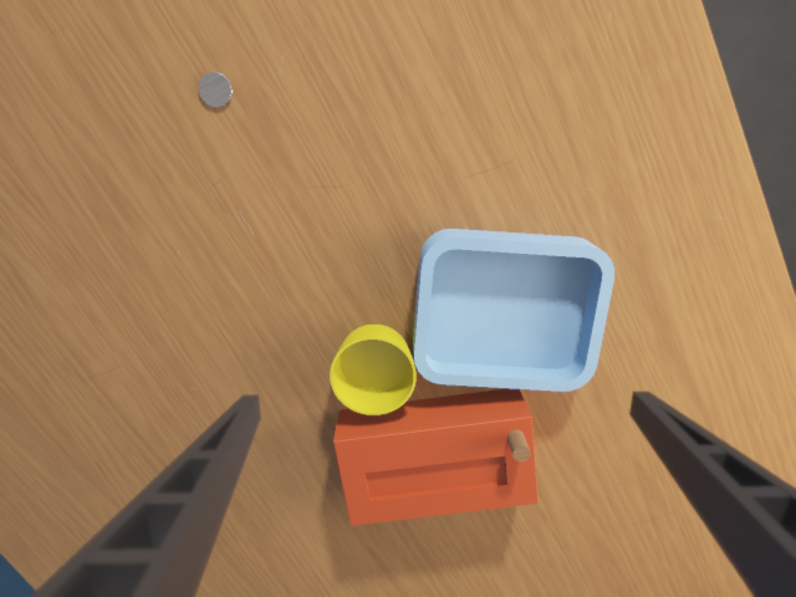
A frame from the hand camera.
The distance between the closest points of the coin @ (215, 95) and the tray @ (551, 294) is 14.7 centimeters.
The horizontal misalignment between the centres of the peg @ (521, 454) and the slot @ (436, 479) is 6.0 centimeters.
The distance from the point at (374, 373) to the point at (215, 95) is 20.2 centimeters.
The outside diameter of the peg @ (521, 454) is 1.1 centimeters.
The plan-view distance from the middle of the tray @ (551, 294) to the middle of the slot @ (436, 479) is 11.8 centimeters.
